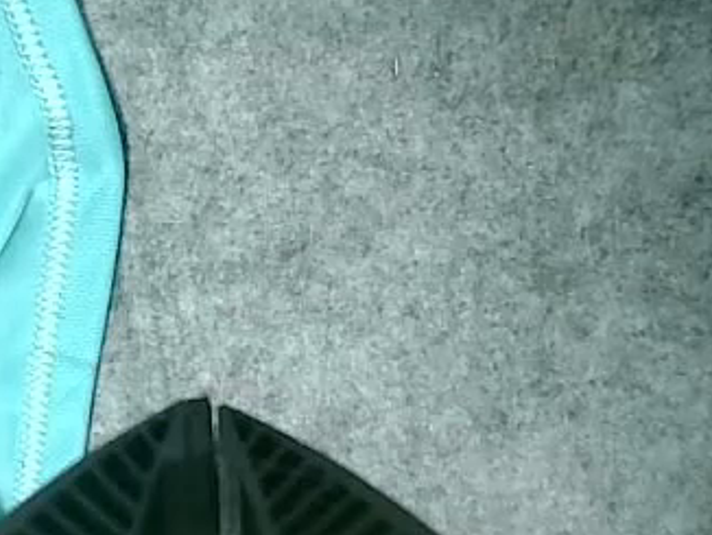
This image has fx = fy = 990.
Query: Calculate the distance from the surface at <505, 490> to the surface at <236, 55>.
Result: 122 mm
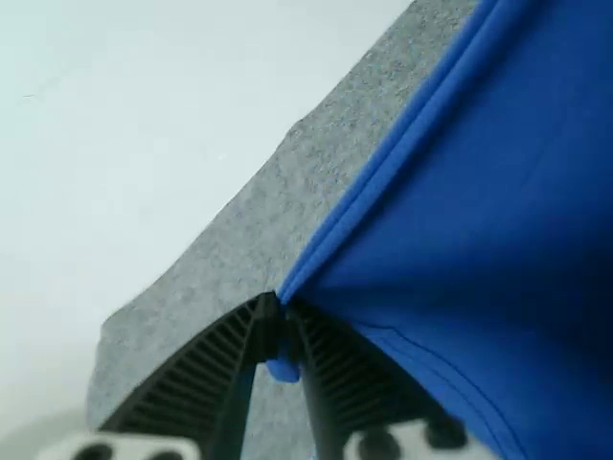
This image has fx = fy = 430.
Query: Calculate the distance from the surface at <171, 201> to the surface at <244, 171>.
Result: 62 mm
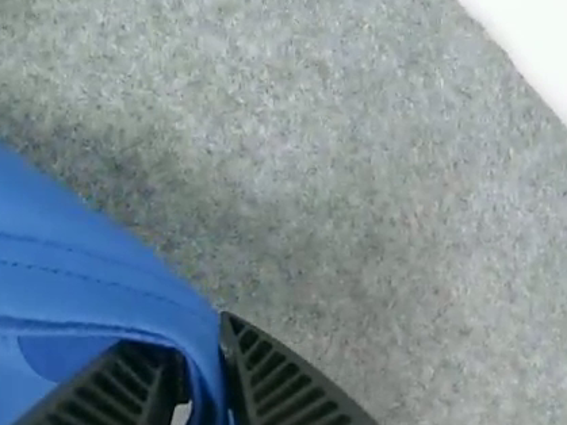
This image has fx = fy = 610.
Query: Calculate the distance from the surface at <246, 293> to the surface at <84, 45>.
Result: 141 mm
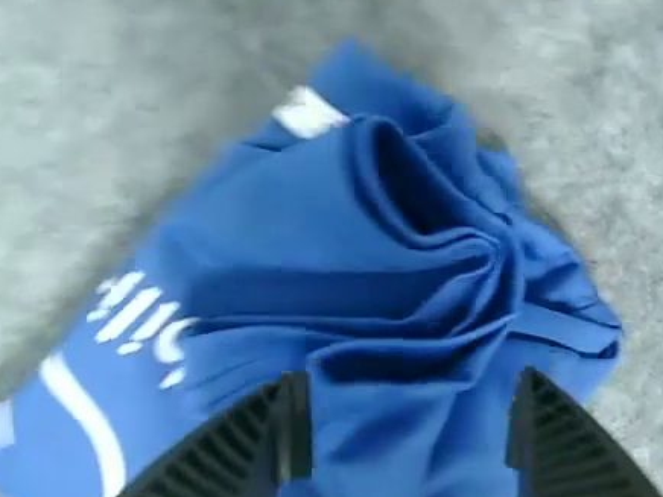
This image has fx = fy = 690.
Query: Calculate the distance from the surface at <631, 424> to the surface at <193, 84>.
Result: 149 mm
